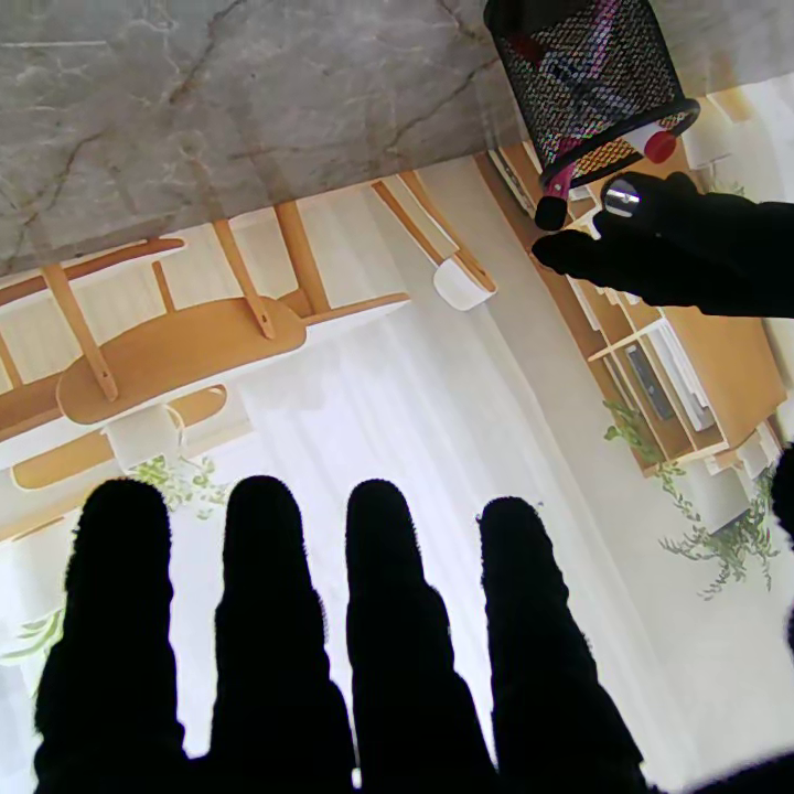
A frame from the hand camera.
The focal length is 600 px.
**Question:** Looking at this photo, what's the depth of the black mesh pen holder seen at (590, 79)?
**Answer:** 31cm

